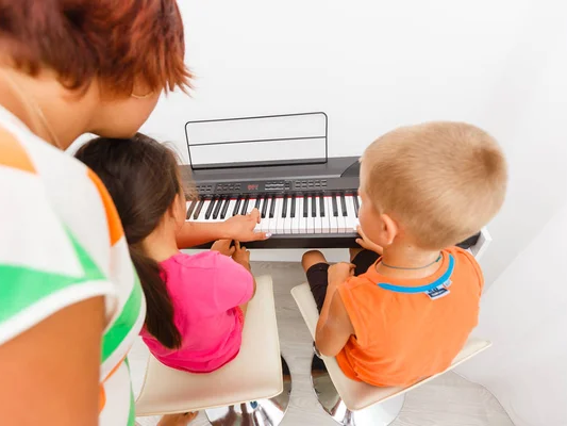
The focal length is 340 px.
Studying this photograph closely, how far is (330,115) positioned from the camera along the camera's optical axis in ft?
4.28

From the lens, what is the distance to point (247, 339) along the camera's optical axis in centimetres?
107

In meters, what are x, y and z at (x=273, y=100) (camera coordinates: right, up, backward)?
(-0.04, 0.42, -1.29)

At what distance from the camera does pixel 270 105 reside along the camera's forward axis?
130 centimetres

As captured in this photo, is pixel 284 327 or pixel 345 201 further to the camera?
pixel 284 327

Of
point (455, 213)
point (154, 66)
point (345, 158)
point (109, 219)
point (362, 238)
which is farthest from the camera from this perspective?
point (345, 158)

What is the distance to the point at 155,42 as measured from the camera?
52 cm

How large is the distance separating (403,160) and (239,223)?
621mm

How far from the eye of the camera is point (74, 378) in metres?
0.28

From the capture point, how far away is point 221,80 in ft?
4.07

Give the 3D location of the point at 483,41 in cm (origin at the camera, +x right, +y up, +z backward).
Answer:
(61, 53, -106)

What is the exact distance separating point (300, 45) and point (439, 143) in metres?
0.67

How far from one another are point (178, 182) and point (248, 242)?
41cm

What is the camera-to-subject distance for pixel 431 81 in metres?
1.18

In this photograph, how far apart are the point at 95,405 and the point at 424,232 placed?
631 millimetres

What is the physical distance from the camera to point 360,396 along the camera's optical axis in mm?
969

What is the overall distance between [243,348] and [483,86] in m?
1.16

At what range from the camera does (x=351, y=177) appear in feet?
4.09

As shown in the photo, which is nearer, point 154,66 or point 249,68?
point 154,66

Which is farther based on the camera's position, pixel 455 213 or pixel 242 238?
pixel 242 238

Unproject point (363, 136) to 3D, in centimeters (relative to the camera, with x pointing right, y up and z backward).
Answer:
(31, 30, -136)

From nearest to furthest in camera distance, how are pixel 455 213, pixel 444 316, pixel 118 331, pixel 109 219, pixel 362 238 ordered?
pixel 109 219 → pixel 118 331 → pixel 455 213 → pixel 444 316 → pixel 362 238

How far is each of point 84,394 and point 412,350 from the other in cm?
74
